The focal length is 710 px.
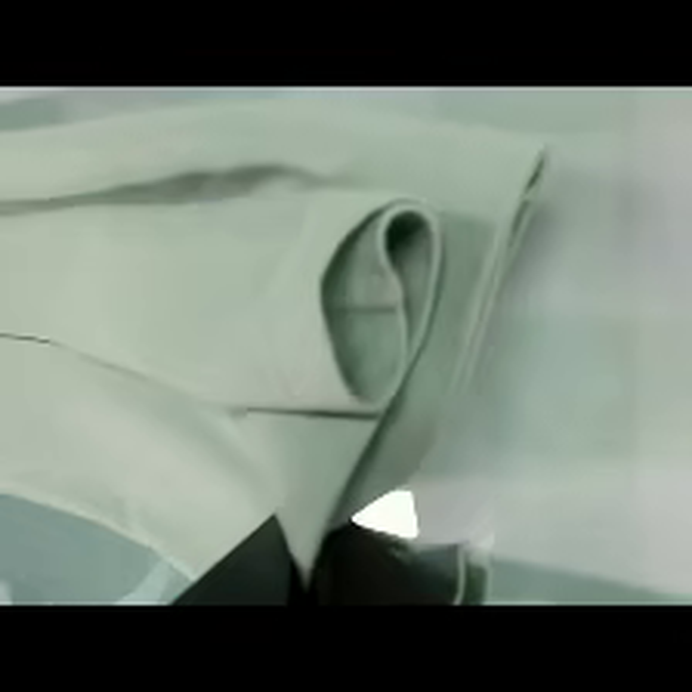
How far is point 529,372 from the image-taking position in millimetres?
186

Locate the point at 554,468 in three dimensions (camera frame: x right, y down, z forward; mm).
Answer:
(70, 23, 195)

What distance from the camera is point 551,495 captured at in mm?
200

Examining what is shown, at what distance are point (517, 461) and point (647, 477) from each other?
0.034 metres

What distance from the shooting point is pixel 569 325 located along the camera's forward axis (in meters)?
0.173

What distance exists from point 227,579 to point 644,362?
108 millimetres

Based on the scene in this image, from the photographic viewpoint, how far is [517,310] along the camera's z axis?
179 millimetres

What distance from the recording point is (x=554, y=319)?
175 millimetres

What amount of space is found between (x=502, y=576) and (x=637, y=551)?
42mm

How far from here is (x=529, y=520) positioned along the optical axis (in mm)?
208

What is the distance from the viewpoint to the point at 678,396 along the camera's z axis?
16.6cm

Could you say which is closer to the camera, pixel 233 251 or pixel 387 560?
pixel 387 560

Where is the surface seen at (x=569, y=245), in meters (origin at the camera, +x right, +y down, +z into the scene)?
(0.062, -0.032, 0.163)

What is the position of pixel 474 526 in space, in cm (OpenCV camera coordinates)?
(5.4, 4.4, 21.9)

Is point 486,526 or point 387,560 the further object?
point 486,526

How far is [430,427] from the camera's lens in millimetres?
208

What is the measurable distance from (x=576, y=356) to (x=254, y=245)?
3.73 inches

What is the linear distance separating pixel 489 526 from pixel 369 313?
7.7 cm

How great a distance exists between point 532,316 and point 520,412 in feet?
0.097

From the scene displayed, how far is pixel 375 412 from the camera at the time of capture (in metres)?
0.204
